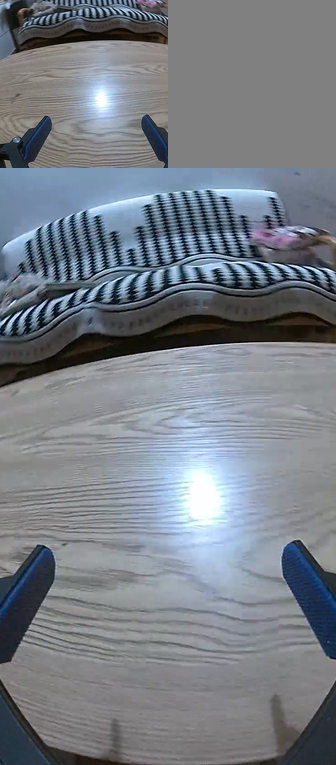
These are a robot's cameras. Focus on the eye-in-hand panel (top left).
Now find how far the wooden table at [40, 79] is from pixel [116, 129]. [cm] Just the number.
24.3
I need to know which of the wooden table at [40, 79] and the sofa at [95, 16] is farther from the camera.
sofa
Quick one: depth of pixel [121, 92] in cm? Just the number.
25.2
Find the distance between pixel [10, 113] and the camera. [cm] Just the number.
23.7
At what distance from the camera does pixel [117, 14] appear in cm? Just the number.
83.8
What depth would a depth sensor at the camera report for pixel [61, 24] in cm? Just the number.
86.9
